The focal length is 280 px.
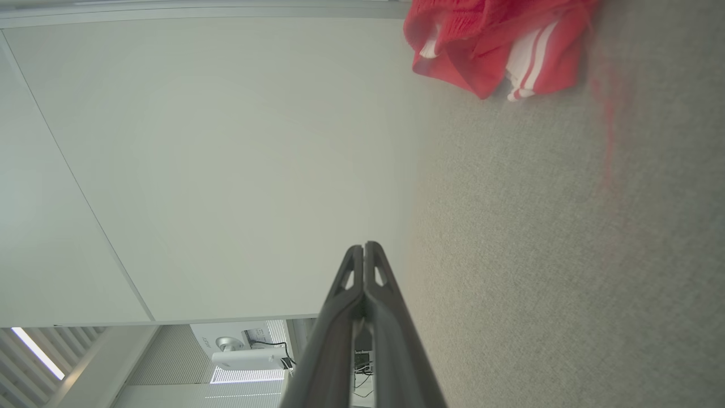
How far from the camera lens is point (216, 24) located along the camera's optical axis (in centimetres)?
60.8

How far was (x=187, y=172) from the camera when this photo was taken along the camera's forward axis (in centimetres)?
75.6

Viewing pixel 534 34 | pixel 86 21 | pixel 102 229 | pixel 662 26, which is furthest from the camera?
pixel 102 229

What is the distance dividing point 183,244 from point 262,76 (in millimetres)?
557

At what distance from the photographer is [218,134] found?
2.367 feet

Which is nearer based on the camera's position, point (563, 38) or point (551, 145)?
point (563, 38)

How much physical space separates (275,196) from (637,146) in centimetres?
81.2

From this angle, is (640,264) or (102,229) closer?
(640,264)

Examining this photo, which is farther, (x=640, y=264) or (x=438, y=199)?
(x=438, y=199)

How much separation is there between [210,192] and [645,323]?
2.921ft

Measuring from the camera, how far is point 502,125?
0.689 ft

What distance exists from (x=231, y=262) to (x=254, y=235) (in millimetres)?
134

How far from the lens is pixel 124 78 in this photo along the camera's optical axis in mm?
628

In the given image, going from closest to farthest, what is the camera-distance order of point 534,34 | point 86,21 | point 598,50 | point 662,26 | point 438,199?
point 662,26 < point 598,50 < point 534,34 < point 438,199 < point 86,21

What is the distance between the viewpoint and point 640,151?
0.120m

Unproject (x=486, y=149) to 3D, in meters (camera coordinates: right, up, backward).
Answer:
(0.105, 0.065, -0.233)

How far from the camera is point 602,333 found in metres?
0.145

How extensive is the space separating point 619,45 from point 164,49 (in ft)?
2.678

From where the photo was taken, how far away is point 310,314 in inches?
43.33

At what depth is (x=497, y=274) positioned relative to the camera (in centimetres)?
22.5

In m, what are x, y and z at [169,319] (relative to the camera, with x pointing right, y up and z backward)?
(-0.677, -0.328, -0.964)

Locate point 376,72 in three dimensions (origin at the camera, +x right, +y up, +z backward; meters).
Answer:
(0.035, 0.388, -0.697)

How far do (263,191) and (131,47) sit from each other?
0.434 meters
